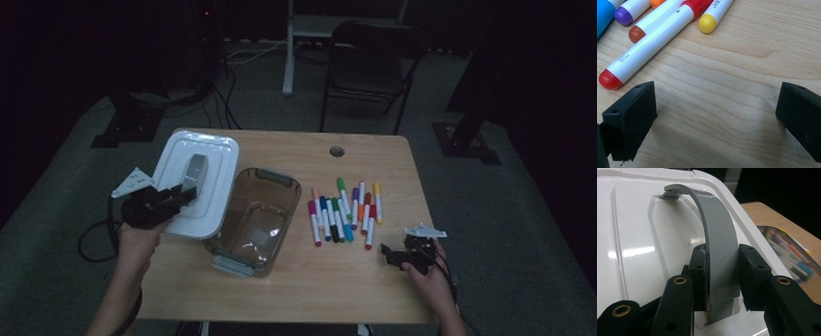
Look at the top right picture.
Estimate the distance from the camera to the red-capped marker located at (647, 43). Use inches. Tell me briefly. Estimated at 4.4 inches.
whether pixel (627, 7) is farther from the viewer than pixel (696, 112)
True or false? True
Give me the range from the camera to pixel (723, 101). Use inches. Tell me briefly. 4.2 inches.
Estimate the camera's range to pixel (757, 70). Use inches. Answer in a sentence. It's about 4.7 inches away.
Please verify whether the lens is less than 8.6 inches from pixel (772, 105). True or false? True
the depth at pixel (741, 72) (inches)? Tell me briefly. Approximately 4.7 inches.
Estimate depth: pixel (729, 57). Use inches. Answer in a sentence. Its depth is about 4.9 inches.
